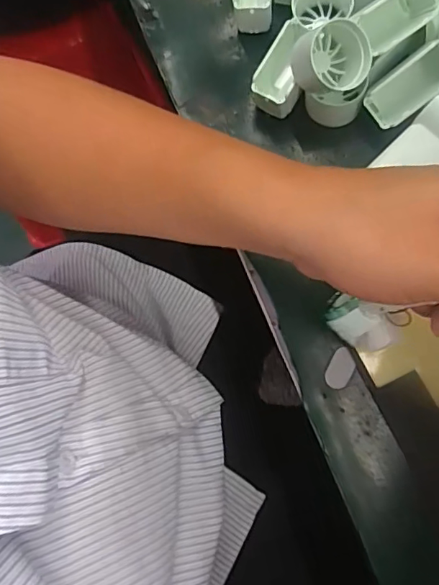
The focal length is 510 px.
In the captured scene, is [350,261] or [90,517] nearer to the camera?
[350,261]

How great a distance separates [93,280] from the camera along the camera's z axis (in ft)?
1.58

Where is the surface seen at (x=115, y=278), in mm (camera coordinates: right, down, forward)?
(-95, -15, 481)

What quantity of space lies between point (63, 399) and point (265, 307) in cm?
13.1

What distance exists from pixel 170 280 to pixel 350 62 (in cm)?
25.3

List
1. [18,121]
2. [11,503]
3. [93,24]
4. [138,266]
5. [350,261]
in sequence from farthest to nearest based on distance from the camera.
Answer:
1. [93,24]
2. [138,266]
3. [18,121]
4. [11,503]
5. [350,261]

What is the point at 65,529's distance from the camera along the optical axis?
0.28 metres

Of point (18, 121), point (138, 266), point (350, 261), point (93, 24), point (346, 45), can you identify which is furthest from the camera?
point (93, 24)

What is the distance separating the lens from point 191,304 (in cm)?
47.6

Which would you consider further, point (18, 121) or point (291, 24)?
point (291, 24)

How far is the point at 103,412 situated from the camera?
12.18 inches

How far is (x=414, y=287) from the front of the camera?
0.20m

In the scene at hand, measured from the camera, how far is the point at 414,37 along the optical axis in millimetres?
300

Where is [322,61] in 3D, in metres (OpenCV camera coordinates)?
(0.065, -0.145, 0.305)

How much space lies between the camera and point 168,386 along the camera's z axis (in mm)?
359

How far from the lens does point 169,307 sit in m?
0.48

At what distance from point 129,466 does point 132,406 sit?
34mm

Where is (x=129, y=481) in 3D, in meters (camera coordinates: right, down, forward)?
(-0.050, 0.106, 0.306)

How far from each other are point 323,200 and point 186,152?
7.1 centimetres

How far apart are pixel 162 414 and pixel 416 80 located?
0.895ft

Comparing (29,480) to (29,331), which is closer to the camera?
(29,480)

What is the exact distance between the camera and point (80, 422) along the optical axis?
30.0cm
